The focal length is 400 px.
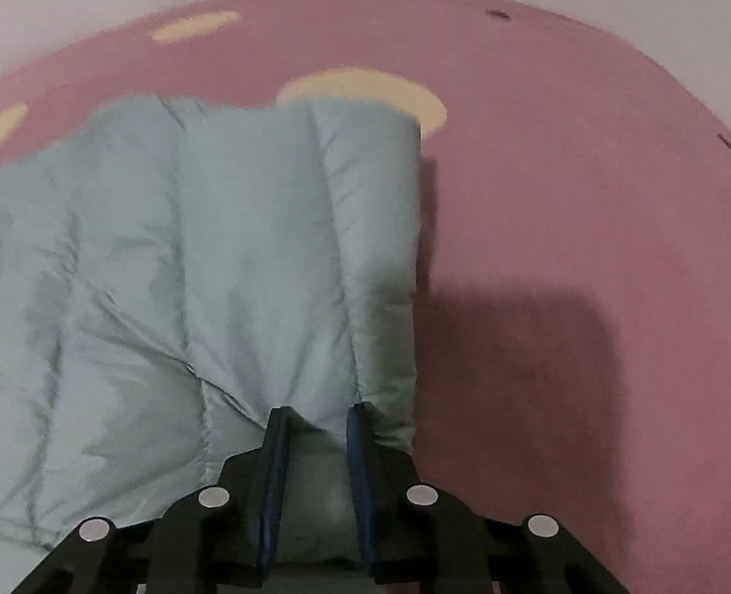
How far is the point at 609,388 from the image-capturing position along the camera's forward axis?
0.420 feet

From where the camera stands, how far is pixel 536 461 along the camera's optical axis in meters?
0.11

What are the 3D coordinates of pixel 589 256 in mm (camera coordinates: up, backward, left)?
(20, -166, -106)

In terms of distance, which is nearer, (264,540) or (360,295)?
(264,540)

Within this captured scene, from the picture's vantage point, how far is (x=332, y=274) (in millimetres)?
121

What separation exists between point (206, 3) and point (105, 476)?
58.9cm

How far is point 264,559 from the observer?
5.7cm

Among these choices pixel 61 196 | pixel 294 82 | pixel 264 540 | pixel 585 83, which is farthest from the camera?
pixel 585 83

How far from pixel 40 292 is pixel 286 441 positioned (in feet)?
0.38

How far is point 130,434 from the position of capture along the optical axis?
0.09 meters

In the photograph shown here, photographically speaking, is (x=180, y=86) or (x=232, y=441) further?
(x=180, y=86)

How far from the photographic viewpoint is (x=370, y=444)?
0.293ft

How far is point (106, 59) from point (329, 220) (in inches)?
15.94

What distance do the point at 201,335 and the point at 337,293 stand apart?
0.04m

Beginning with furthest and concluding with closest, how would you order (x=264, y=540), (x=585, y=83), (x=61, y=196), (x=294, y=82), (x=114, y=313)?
(x=585, y=83) → (x=294, y=82) → (x=61, y=196) → (x=114, y=313) → (x=264, y=540)

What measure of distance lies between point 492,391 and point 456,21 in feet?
1.37

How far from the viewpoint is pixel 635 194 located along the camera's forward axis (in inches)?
7.88

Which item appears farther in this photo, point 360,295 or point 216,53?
point 216,53

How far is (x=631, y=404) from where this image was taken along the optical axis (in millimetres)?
124

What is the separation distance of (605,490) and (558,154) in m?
0.19

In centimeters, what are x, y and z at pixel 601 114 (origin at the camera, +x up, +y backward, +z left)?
(15.2, -26.1, -19.9)

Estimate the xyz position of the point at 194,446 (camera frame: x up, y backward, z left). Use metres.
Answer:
(-0.042, -0.098, 0.047)

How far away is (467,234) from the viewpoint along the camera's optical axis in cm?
16.6
